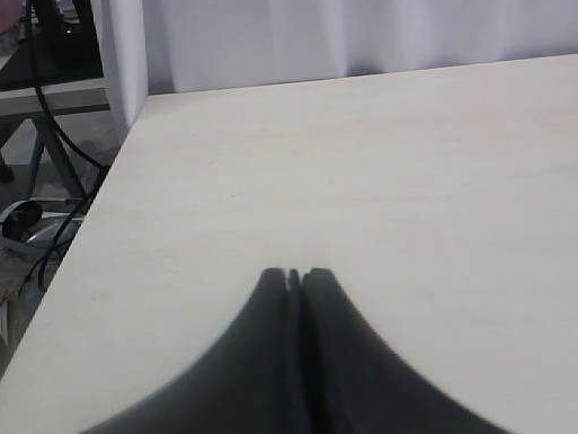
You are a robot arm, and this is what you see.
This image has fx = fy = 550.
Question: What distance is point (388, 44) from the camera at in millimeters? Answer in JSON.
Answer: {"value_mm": 645}

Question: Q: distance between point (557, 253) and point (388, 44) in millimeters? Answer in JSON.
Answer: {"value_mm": 355}

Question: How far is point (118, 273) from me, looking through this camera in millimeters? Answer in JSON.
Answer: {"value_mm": 439}

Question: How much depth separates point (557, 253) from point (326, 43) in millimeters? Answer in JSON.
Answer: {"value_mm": 264}

